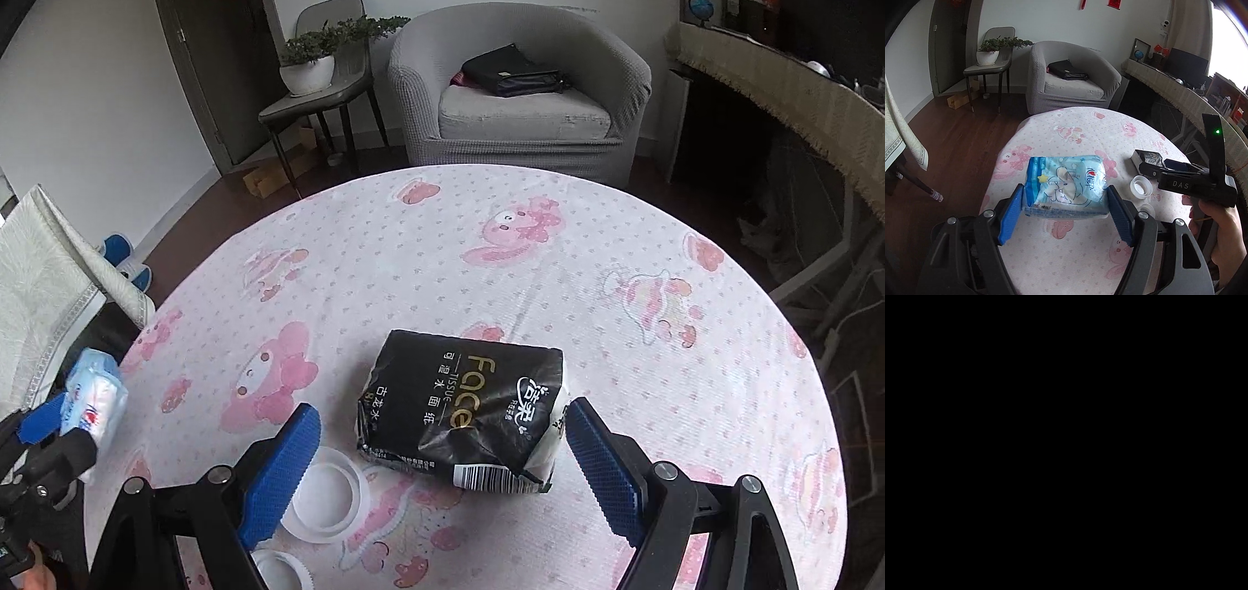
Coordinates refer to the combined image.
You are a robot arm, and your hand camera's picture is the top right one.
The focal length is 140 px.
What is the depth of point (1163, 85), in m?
0.832
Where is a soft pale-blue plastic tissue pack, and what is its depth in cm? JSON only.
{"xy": [1065, 187], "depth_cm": 10.9}
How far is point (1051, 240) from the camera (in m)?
0.127
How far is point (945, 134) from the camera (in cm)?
85.3
